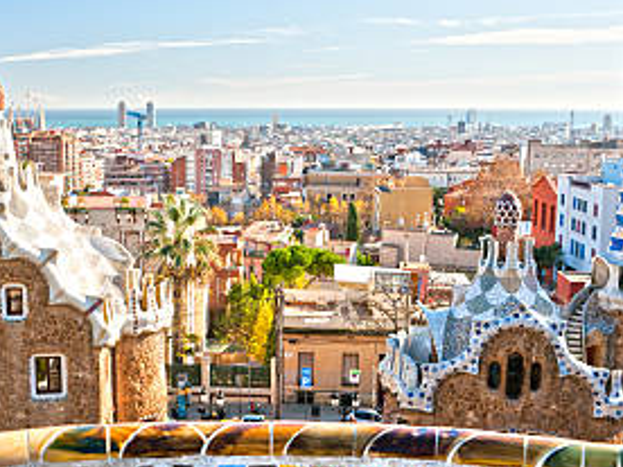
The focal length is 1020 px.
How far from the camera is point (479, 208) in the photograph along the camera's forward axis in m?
71.0

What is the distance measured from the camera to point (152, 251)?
2645 centimetres

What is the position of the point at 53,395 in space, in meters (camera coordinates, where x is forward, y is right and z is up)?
(14.85, -3.85, -2.43)

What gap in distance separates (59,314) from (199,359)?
13831 millimetres

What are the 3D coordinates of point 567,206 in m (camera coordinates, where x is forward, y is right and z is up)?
(55.01, 13.22, 1.38)

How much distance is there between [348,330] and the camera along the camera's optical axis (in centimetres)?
2672

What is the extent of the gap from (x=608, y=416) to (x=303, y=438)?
928cm

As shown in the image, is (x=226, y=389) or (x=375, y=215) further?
(x=375, y=215)

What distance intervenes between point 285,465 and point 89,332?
9.72 metres

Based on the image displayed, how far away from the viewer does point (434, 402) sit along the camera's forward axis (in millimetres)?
13818

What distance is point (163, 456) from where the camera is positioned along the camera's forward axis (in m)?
5.48

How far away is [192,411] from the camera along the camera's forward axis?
2545cm

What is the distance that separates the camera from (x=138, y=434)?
5510 mm

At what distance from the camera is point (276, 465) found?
556cm

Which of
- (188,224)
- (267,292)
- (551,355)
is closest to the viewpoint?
(551,355)

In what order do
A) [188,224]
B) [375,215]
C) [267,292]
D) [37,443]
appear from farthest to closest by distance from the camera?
[375,215] > [267,292] > [188,224] > [37,443]

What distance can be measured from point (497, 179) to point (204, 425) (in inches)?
2692

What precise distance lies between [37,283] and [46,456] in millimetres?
9588

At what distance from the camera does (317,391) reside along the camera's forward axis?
26715 mm

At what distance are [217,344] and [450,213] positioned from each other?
137 feet

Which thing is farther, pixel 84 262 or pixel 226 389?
pixel 226 389

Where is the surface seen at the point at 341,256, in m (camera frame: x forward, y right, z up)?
(48.79, 1.39, -1.08)

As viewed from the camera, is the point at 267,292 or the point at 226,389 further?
the point at 267,292
